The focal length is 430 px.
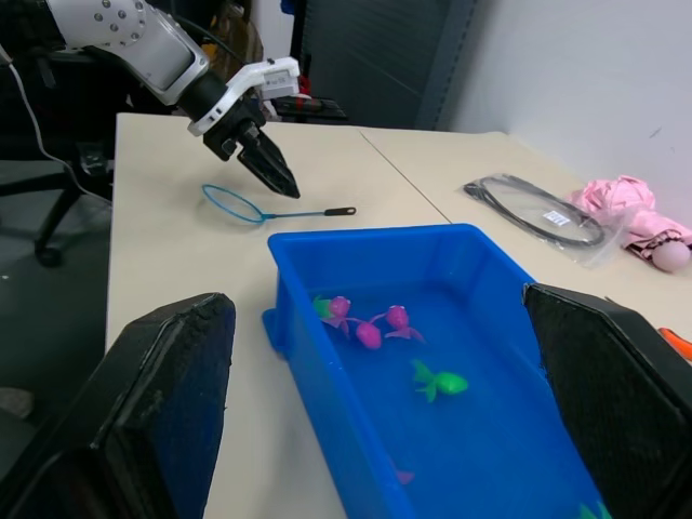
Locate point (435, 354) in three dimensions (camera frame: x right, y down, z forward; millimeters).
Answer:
(67, 72, 319)

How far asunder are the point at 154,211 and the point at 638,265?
587 millimetres

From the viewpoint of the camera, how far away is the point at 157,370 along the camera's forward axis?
0.203 feet

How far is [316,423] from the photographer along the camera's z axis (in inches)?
10.14

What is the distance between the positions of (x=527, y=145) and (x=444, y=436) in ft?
2.432

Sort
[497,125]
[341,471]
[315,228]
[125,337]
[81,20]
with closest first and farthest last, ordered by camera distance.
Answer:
1. [125,337]
2. [341,471]
3. [81,20]
4. [315,228]
5. [497,125]

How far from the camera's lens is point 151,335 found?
0.226 feet

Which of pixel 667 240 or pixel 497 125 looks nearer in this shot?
pixel 667 240

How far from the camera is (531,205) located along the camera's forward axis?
61.9 cm

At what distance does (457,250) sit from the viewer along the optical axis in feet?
1.220

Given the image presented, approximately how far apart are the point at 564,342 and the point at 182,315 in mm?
73

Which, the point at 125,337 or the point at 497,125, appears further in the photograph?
the point at 497,125

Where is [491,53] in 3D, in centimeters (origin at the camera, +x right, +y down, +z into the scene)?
(33.6, -47.1, 96.6)

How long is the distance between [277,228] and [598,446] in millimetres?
381

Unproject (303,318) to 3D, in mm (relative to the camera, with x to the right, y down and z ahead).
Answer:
(-25, 36, 251)

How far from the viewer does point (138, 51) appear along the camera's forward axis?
1.161ft

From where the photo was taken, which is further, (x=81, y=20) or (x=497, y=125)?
(x=497, y=125)

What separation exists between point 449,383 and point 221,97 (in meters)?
0.316

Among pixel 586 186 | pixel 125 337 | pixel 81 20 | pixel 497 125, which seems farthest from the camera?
pixel 497 125

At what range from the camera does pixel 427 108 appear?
105.3 centimetres

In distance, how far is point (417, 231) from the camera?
34.6 cm

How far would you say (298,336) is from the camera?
265mm

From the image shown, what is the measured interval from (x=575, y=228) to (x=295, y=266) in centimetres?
45.6
